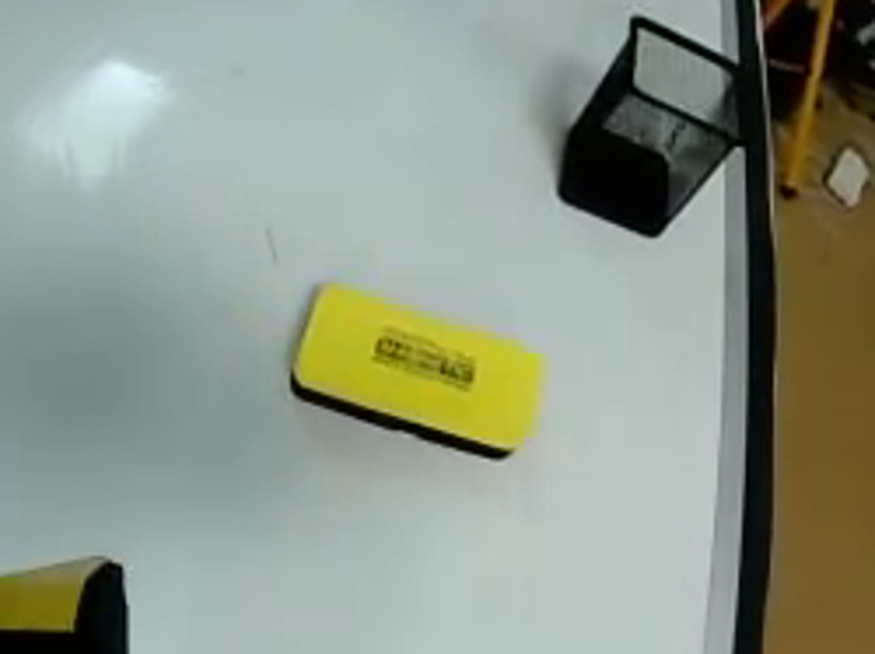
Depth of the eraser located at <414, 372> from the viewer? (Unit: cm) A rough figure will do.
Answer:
The eraser located at <414, 372> sits 32 centimeters from the camera.
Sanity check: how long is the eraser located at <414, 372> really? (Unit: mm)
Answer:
Based on the photo, the length of the eraser located at <414, 372> is estimated at 113 millimeters.
